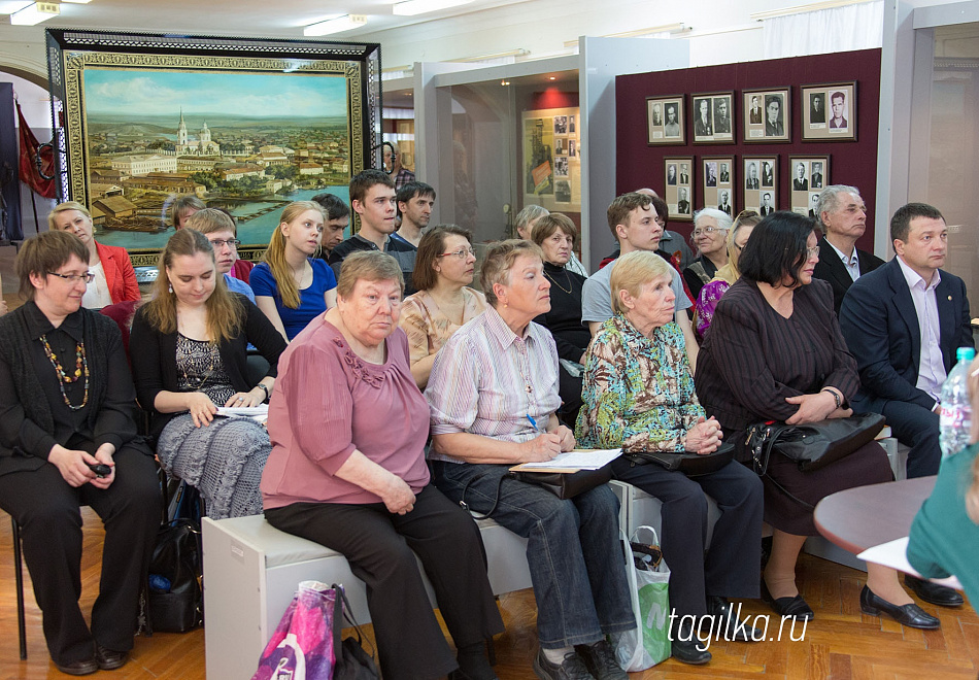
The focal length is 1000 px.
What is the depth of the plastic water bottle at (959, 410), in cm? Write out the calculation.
Edges: (958, 348), (952, 455)
Actual size ≈ 22.8 cm
Size in pixels = √((958 − 952)² + (455 − 348)²) = 107 px
Depth = focal length × actual size ÷ size in pixels = 1000 × 22.8 ÷ 107 = 213.1 cm
